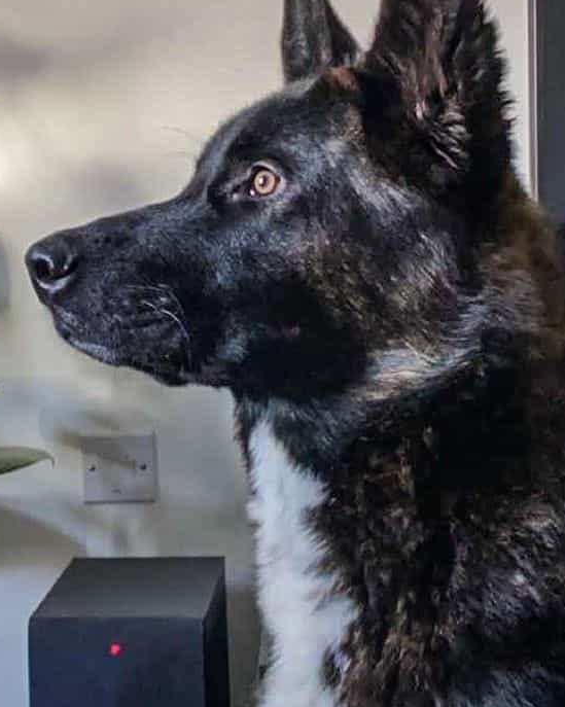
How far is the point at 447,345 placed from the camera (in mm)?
1020

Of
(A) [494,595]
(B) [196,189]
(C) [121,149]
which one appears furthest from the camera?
(C) [121,149]

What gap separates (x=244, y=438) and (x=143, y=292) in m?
0.18

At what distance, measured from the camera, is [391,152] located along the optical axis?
105 cm

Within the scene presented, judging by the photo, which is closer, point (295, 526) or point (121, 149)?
point (295, 526)

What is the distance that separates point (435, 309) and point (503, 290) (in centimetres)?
6

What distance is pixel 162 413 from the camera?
75.7 inches

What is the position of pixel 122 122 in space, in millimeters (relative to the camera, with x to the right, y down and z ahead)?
(-241, -349, 1875)

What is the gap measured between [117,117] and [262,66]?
9.1 inches

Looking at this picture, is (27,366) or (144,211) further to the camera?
(27,366)

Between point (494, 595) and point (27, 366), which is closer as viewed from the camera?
point (494, 595)

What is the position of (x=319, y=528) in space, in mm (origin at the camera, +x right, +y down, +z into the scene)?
(31, 147, 1068)

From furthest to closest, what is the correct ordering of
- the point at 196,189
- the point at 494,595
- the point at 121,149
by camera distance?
the point at 121,149 → the point at 196,189 → the point at 494,595

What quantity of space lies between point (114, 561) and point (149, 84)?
2.31ft

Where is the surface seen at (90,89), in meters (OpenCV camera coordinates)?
(-0.29, -0.40, 1.87)

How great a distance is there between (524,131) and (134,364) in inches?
30.9

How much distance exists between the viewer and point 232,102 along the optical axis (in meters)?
1.87

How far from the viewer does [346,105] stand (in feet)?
3.54

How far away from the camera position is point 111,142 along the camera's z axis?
188 centimetres

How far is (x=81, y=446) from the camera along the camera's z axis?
1928 mm

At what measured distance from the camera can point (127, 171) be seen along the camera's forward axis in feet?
6.18

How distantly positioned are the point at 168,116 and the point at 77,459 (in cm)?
54

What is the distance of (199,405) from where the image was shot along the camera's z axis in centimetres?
192
